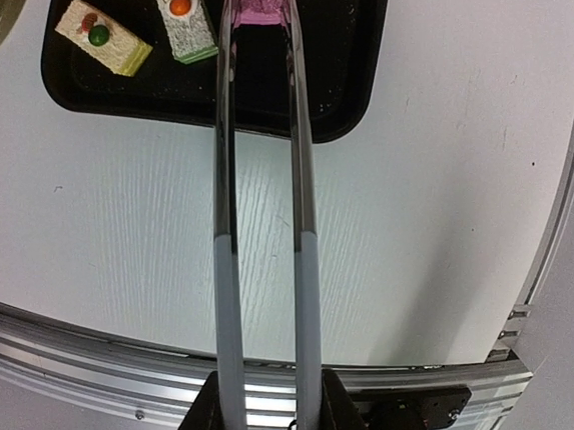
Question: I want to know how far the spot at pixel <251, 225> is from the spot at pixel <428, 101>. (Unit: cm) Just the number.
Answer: 17.1

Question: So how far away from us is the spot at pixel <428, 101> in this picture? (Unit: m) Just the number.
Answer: 0.245

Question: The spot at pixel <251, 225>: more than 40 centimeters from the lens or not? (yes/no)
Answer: No

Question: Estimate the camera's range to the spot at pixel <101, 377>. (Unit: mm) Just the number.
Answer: 300

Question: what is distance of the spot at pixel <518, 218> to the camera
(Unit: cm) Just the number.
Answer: 28.4

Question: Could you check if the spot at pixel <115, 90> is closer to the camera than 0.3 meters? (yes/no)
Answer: Yes

